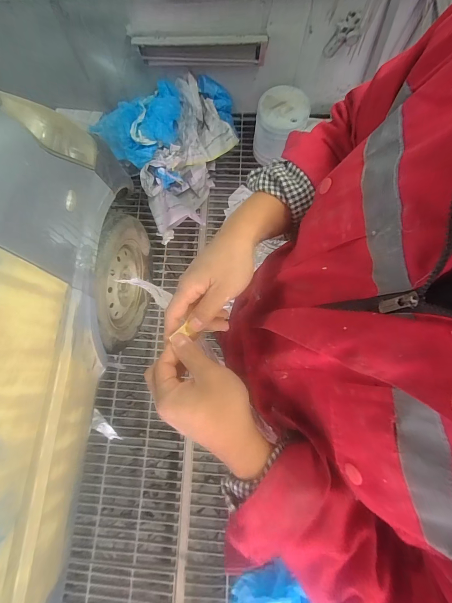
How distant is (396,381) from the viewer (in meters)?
0.208

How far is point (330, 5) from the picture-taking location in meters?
1.162

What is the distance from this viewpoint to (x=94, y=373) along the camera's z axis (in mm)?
985

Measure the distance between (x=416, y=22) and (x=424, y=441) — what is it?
1.768 m

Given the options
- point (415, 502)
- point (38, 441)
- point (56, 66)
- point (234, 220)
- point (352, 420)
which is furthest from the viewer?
point (56, 66)

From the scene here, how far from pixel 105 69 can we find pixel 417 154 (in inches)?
70.65

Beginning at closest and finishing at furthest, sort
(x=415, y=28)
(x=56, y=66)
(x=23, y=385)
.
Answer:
(x=23, y=385), (x=415, y=28), (x=56, y=66)

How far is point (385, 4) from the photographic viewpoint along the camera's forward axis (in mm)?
1154

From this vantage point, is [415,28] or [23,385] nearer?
[23,385]

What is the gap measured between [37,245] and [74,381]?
399 mm

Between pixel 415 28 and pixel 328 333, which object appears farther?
pixel 415 28

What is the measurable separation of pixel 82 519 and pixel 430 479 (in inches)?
62.62

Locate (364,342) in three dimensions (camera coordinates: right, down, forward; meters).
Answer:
(0.096, 0.027, 0.219)

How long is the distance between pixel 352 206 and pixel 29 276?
64.5 cm

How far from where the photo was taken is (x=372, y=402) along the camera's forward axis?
23.5cm

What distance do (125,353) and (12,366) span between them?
2.910 feet

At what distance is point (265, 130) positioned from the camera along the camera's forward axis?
142.9 cm

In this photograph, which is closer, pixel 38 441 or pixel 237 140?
pixel 38 441

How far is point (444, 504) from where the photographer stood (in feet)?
0.646

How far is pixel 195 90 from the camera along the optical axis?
1528 millimetres

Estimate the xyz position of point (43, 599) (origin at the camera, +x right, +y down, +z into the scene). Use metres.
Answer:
(-0.440, 0.709, 0.763)

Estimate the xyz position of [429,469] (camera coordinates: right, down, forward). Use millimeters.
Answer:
(125, 102, 202)

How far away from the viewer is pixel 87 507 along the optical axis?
53.64 inches
